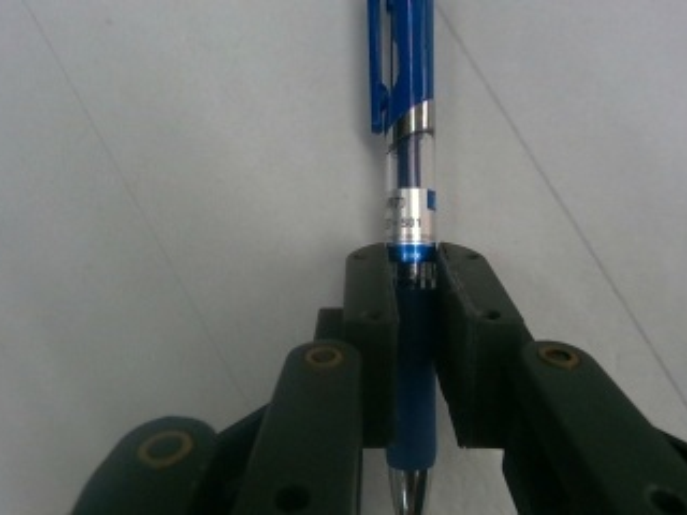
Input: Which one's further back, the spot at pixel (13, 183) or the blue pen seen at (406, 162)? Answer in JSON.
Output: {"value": "spot at pixel (13, 183)"}
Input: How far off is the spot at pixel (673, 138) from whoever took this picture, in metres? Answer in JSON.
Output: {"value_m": 0.117}
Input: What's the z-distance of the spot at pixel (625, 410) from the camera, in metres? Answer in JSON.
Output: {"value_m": 0.054}
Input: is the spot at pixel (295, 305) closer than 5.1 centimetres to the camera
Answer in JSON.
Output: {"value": false}
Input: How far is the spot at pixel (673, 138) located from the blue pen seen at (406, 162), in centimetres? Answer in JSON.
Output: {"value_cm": 8.1}
